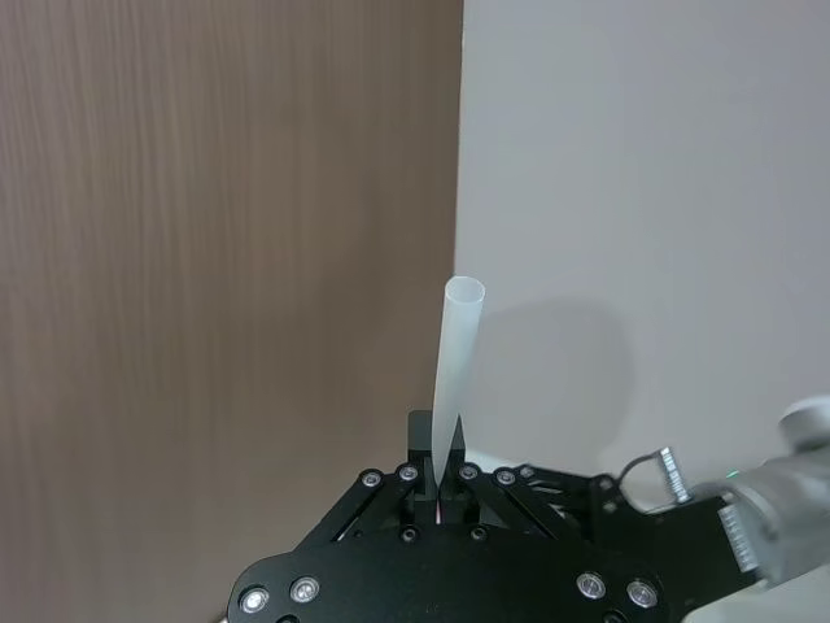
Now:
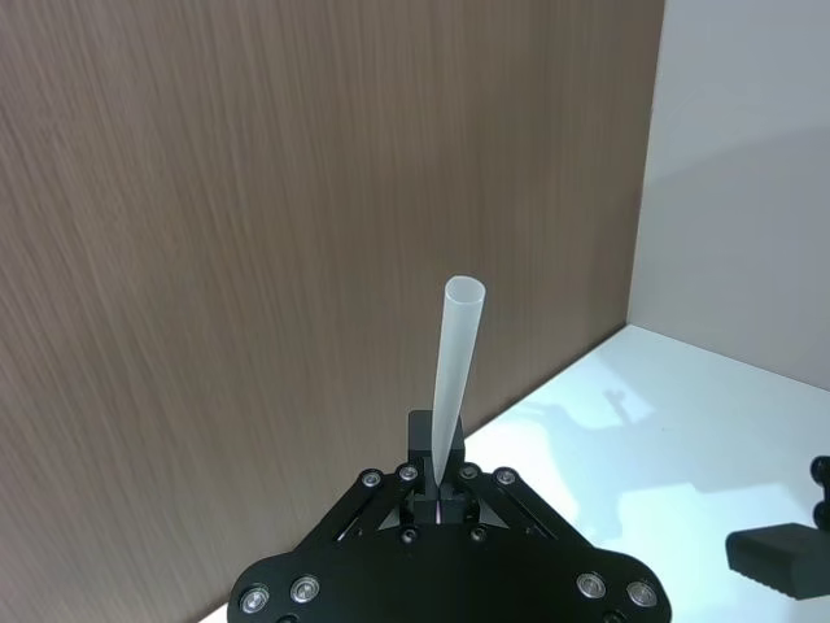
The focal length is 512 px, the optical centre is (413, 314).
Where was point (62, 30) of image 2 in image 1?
[39, 221]
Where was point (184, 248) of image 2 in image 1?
[98, 377]
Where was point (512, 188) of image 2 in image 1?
[354, 334]
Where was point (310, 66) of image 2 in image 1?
[209, 246]
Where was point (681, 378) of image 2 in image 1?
hidden
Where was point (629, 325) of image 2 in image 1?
hidden
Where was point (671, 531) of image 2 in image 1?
hidden
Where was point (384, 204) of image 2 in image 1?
[256, 344]
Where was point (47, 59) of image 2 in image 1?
[23, 239]
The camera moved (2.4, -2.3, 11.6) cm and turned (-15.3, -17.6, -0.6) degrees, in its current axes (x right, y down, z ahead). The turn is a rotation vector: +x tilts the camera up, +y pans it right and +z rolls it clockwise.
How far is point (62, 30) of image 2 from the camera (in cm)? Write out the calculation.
Same point in image 1: (39, 221)
Lens distortion: small
Without the rotation = (39, 221) rotated by (15.3, 17.6, 0.6) degrees = (224, 93)
Parallax in x = 224 - 62 = 162 px
Pixels from centre = 224 - 413 = -189 px
Depth = (focal length * move right - pixels from centre * move ahead) / parallax = (512 * 2.4 - (-189) * 11.6) / 162 = (1228.8 - (-2192.4)) / 162 = 3421.2 / 162 = 21.1 cm
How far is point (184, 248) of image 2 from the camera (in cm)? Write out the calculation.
Same point in image 1: (98, 377)
Lens distortion: small
Without the rotation = (98, 377) rotated by (15.3, 17.6, 0.6) degrees = (285, 237)
Parallax in x = 285 - 184 = 101 px
Pixels from centre = 285 - 413 = -128 px
Depth = (focal length * move right - pixels from centre * move ahead) / parallax = (512 * 2.4 - (-128) * 11.6) / 101 = (1228.8 - (-1484.8)) / 101 = 2713.6 / 101 = 26.9 cm
